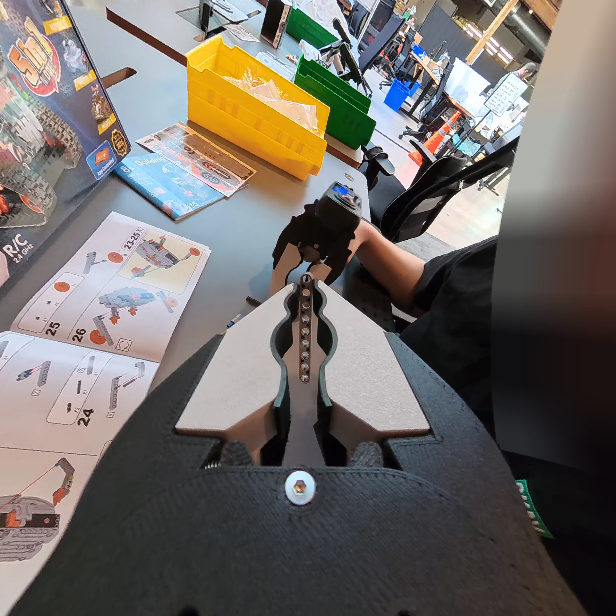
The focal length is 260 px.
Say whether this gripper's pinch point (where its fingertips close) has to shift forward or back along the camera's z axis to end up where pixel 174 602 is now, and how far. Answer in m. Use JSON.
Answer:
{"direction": "back", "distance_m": 0.115}

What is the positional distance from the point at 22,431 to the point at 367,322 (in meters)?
0.27

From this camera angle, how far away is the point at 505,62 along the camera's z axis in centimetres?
483.5

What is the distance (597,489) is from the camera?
0.599 ft

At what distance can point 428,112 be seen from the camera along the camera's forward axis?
381.9cm

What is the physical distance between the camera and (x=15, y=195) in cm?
23.0

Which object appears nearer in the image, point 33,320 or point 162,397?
point 162,397

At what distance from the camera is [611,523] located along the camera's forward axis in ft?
0.57

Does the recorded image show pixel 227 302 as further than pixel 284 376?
Yes

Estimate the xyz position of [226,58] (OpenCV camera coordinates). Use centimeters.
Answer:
(-18.3, -56.2, 58.2)

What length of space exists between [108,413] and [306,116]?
65.9 centimetres

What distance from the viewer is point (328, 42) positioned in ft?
4.33

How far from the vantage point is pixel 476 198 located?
13.827ft

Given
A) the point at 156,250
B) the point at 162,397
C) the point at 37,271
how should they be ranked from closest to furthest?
the point at 162,397 < the point at 37,271 < the point at 156,250

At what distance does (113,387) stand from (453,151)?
4469mm

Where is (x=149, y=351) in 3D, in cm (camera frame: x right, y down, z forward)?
(-16.4, 4.5, 26.6)

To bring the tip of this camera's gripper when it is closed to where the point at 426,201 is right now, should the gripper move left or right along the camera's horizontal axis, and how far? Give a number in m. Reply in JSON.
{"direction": "right", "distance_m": 0.554}

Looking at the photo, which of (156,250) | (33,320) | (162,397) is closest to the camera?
(162,397)

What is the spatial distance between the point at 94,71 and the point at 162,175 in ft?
0.42

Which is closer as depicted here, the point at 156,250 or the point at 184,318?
the point at 184,318

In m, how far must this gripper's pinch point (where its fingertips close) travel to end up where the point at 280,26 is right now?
1.42

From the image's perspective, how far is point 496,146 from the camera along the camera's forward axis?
14.059 ft

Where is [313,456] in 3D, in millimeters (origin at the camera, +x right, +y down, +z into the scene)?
(6, 168, 292)

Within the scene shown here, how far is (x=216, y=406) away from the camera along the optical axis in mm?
70

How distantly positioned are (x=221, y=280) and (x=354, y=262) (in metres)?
0.26

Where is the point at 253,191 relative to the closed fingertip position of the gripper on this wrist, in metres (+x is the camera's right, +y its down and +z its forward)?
(-0.104, -0.210, 0.346)

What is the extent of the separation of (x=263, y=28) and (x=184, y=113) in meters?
0.95
